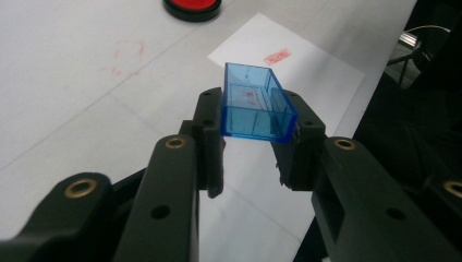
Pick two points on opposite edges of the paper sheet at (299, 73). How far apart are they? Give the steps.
Physical size: about 14.6 cm
Edge pixels: (235, 32), (347, 105)
Size in the image = sqrt((347 - 235)^2 + (105 - 32)^2) = 134 px
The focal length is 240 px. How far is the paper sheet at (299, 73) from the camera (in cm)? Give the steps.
Distance from the camera = focal length * physical size / size in the image = 240 * 14.6 / 134 = 26.1 cm
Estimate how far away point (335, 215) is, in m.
0.074
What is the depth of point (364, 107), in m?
0.246
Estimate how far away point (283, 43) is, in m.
0.272
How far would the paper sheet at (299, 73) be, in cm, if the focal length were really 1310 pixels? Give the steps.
Distance from the camera = focal length * physical size / size in the image = 1310 * 14.6 / 134 = 142.7 cm
